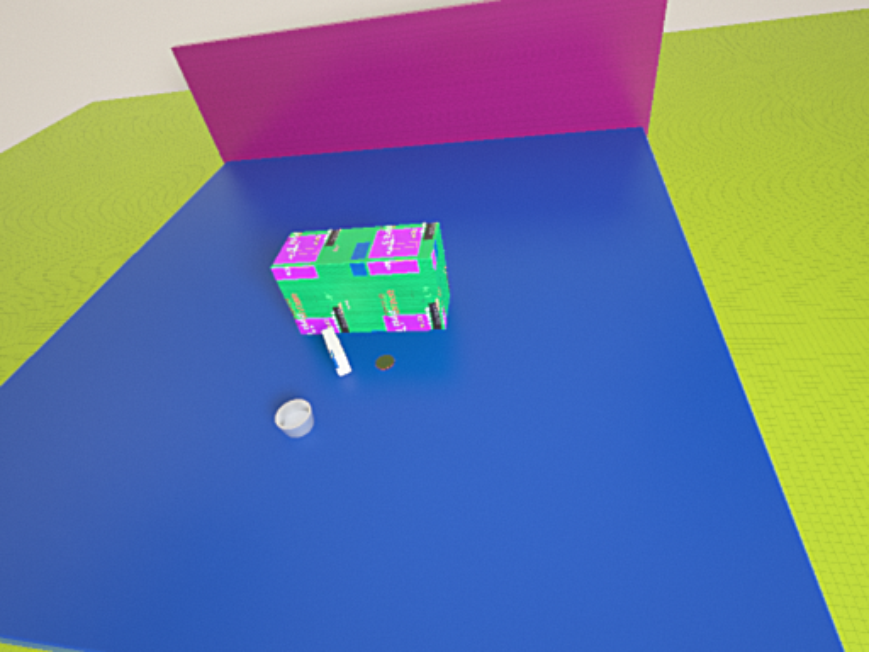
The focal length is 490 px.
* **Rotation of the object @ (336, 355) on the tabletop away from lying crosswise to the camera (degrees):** 66
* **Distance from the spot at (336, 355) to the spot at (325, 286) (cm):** 8.3
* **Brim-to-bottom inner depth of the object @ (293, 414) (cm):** 1.4
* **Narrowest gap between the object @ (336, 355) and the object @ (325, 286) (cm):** 1.9
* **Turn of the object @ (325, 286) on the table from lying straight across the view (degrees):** 6
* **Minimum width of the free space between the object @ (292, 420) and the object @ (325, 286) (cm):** 11.9
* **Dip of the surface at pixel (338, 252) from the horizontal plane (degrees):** 0
